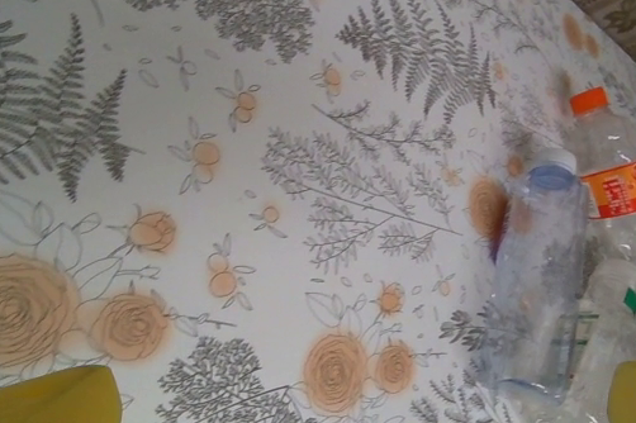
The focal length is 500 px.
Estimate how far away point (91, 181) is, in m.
0.20
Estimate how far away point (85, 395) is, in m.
0.08
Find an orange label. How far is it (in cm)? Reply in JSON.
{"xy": [621, 191], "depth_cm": 41.7}
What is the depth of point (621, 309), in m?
0.37
